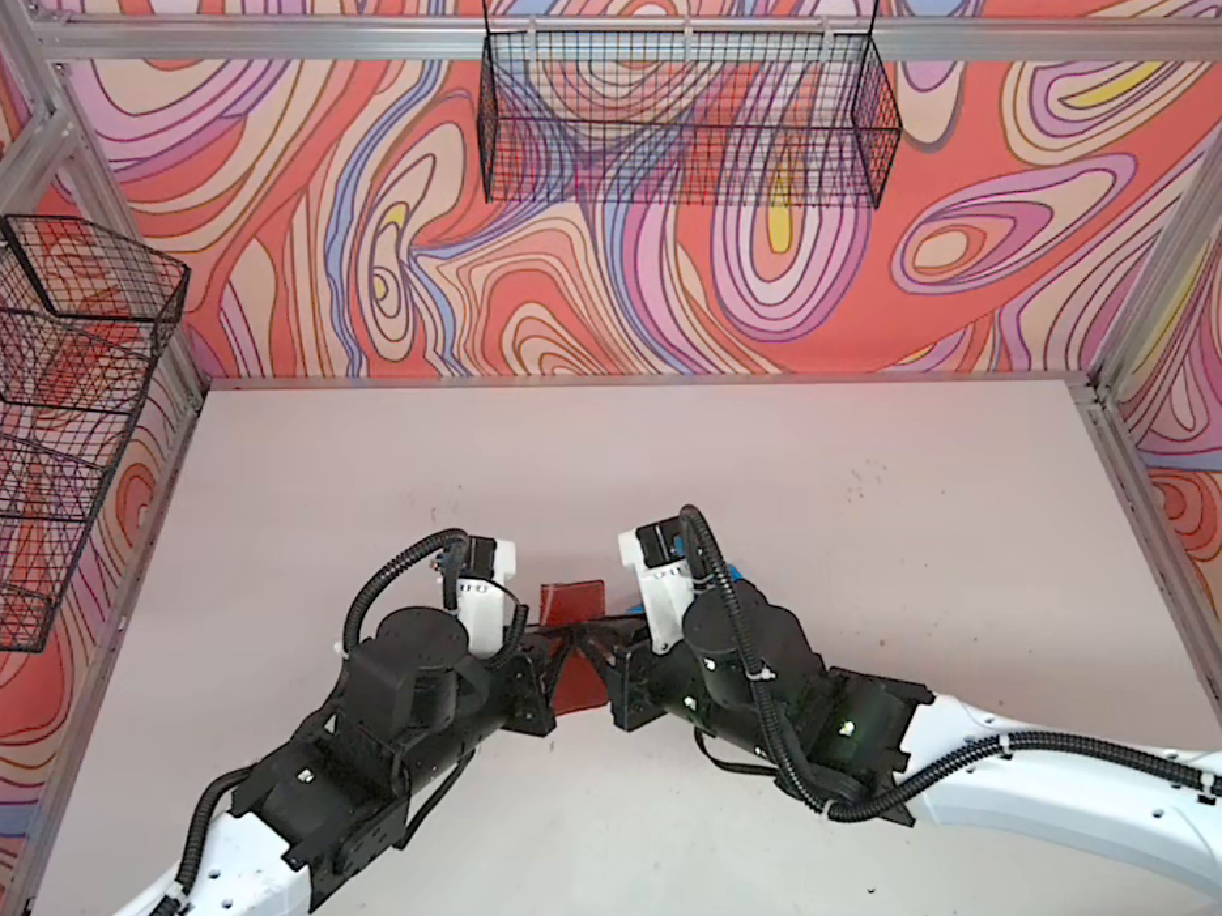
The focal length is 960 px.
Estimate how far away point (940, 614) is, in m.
1.03
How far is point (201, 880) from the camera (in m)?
0.51
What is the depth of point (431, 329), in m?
1.22
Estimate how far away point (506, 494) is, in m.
1.13
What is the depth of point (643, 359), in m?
1.28
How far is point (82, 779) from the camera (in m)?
0.90
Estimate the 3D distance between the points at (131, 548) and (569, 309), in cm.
59.4
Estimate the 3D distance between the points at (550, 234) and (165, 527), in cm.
56.2
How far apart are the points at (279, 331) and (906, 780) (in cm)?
96.4
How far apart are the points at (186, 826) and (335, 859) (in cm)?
8.4
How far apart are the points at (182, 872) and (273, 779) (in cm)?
7.4
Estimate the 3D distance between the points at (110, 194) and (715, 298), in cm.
69.8
